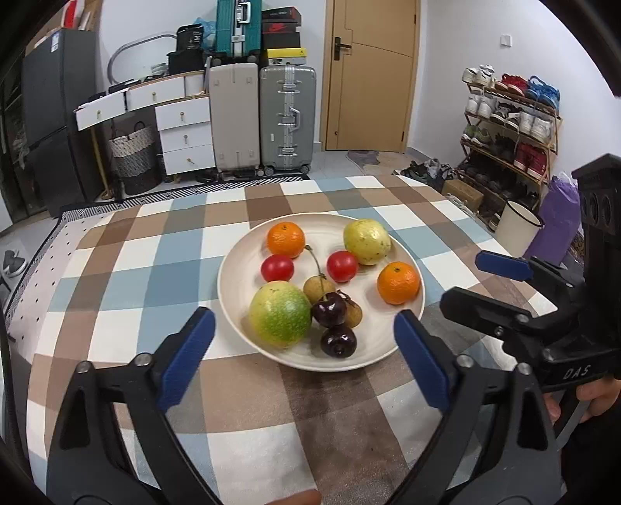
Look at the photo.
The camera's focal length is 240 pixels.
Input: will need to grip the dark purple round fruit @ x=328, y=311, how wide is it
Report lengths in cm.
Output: 2.9 centimetres
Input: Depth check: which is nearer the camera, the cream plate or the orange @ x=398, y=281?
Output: the orange
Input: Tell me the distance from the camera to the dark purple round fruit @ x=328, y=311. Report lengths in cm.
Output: 19.9 centimetres
